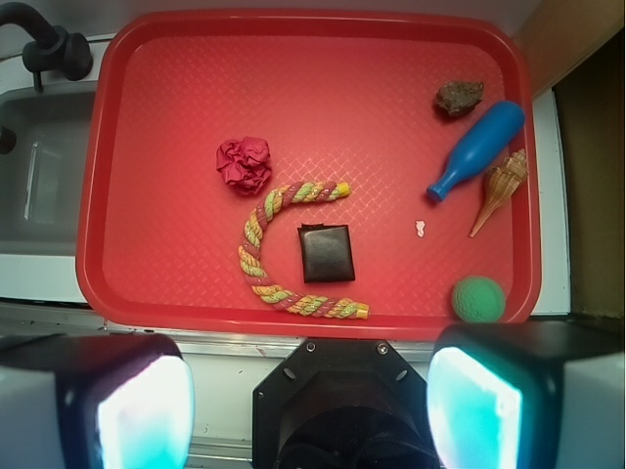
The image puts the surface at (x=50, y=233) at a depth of 294 mm.
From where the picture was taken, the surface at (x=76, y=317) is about 286 mm away.
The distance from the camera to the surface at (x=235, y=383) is 279 mm.
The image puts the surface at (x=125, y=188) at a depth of 293 mm.
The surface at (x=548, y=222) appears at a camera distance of 289 mm.
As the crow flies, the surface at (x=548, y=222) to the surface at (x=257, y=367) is 300 mm.
